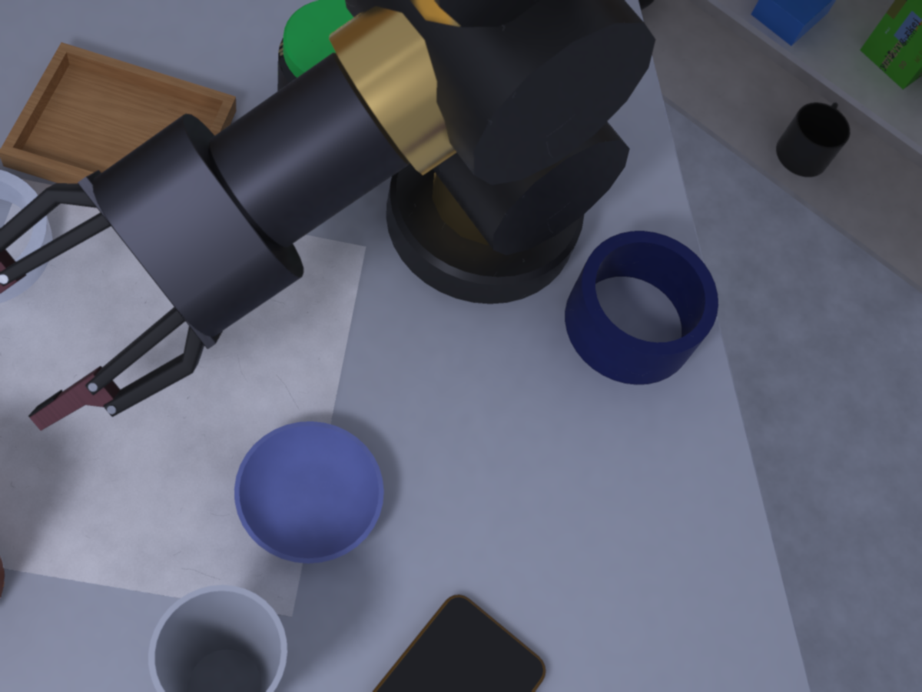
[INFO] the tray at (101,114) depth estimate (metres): 0.789
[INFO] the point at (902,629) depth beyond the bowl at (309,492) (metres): 0.833
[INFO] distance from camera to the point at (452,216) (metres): 0.746
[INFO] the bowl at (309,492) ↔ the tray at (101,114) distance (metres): 0.316
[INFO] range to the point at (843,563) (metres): 1.554
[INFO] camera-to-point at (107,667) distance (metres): 0.634
